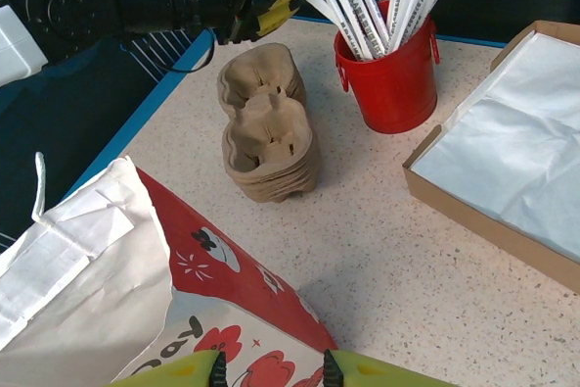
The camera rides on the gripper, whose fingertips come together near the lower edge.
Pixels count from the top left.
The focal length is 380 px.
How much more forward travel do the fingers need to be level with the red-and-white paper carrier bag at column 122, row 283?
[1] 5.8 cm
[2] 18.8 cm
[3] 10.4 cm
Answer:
2
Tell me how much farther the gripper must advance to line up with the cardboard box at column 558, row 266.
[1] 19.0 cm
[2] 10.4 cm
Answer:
1
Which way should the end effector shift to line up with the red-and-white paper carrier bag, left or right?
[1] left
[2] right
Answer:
1
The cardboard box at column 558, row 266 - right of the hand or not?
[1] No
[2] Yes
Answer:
2
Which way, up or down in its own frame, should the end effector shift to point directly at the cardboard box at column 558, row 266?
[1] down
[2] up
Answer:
1
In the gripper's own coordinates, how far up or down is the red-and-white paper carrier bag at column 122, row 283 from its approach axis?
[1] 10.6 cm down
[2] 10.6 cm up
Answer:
1
